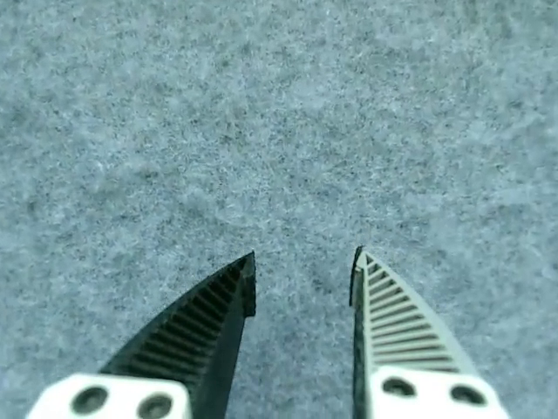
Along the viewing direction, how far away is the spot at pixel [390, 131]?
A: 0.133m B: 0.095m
A

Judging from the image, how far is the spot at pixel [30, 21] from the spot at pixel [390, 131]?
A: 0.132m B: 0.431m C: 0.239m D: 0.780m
A

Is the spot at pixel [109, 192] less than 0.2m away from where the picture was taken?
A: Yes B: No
A

